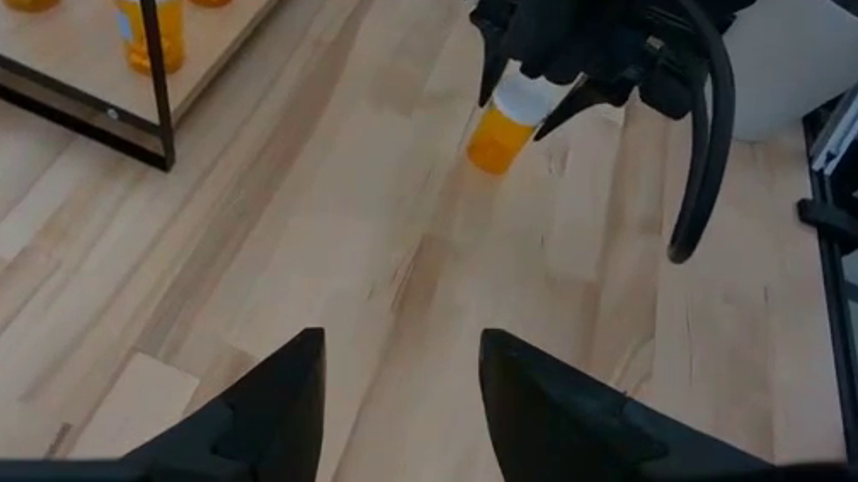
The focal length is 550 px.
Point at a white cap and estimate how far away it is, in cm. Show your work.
Location: (520, 96)
Opposite edges: (501, 81), (546, 114)
Size in pixels = √((546 - 501)² + (114 - 81)²) = 56 px
Actual size ≈ 4.1 cm
Distance from the camera = focal length · actual size / size in pixels = 550 · 4.1 / 56 = 40.3 cm
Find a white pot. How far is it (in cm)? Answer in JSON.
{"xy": [807, 50], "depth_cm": 45.8}
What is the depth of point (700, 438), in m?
0.07
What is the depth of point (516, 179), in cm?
45.5
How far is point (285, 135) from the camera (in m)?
0.43
